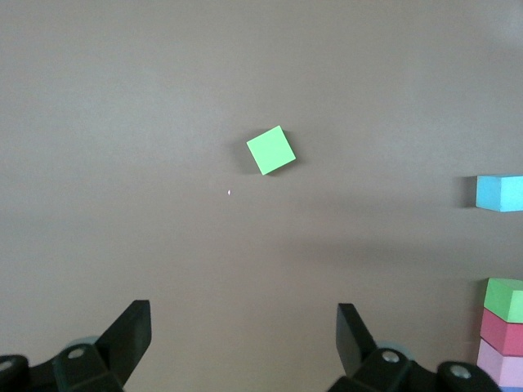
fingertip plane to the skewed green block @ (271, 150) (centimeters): 36.6
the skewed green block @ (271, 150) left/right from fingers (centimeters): 2.2 to the right
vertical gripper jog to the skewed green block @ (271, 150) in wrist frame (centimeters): 11.1 up
